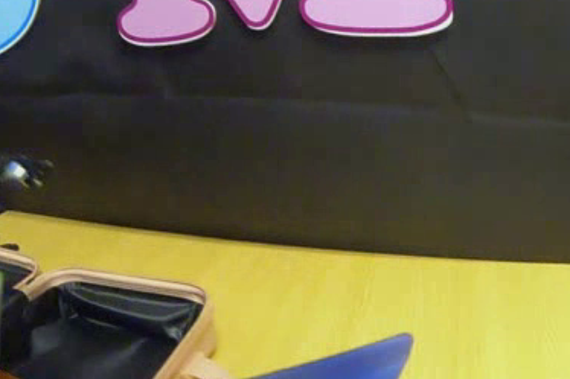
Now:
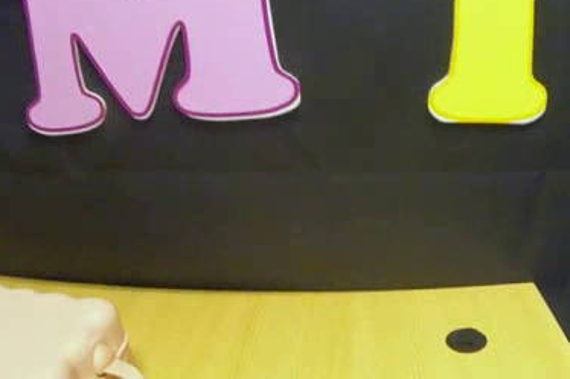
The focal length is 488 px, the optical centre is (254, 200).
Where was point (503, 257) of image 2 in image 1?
out of view
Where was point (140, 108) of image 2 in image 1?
[258, 17]
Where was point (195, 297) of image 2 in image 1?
[295, 255]
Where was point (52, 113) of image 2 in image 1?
[149, 20]
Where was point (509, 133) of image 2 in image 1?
out of view
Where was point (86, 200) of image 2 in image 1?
[179, 130]
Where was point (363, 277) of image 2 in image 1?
[492, 245]
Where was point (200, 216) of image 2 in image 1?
[316, 156]
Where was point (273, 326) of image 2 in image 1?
[388, 293]
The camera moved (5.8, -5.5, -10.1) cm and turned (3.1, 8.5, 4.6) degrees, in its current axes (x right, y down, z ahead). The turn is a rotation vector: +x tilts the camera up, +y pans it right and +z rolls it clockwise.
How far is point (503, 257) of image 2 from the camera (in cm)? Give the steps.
Same point in image 1: out of view, so can't triangulate
Depth ≈ 64.7 cm
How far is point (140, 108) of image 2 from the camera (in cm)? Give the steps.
Same point in image 1: (258, 17)
Lens distortion: too large to triangulate
Depth ≈ 57.4 cm
